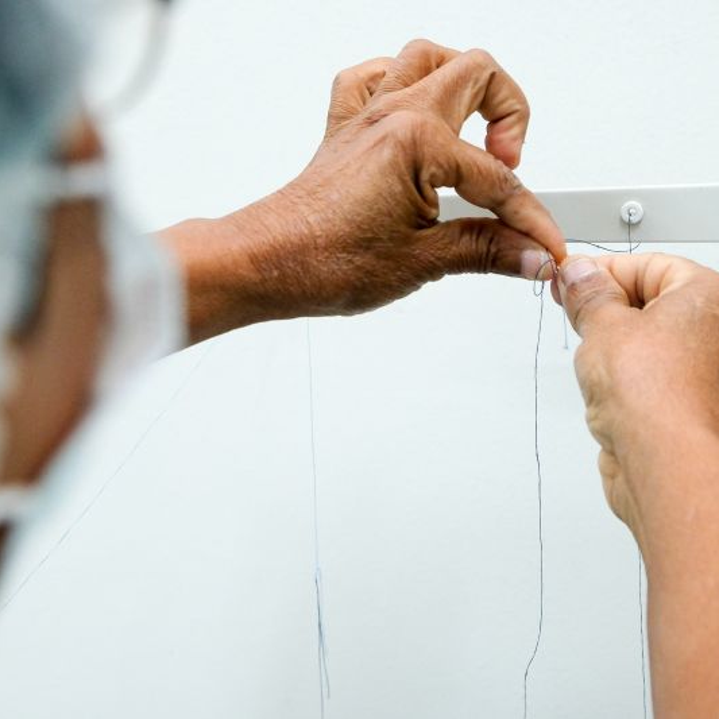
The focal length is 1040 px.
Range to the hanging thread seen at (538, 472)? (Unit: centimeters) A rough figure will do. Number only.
46

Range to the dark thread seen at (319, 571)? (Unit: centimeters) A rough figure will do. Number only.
50

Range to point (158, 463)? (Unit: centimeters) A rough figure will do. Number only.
51

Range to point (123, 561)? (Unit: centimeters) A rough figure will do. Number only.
51

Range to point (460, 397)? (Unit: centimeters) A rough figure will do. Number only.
47

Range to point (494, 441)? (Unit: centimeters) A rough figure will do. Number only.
47

